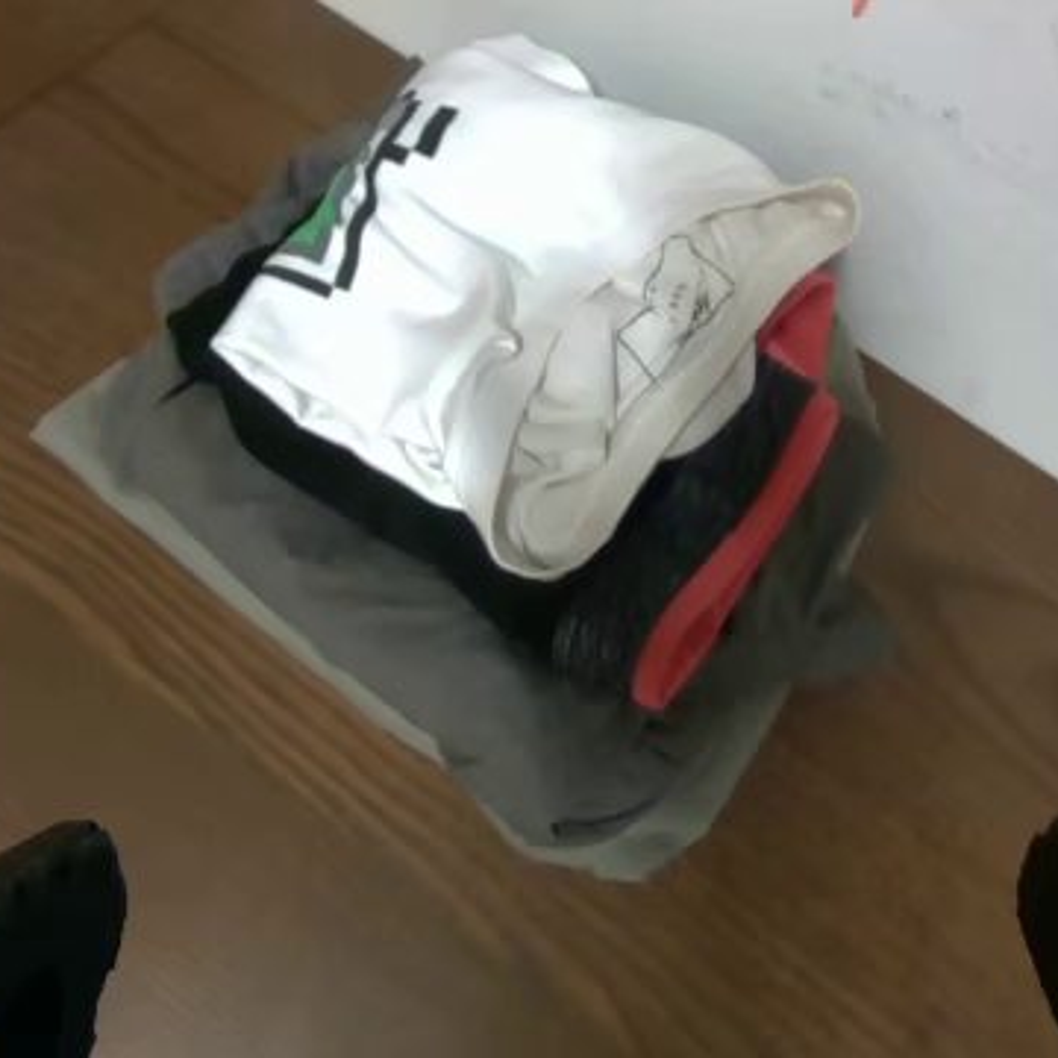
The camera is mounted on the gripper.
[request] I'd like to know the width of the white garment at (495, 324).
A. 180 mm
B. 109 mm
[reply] A
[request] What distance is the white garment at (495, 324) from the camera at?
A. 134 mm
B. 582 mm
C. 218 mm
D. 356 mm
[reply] D
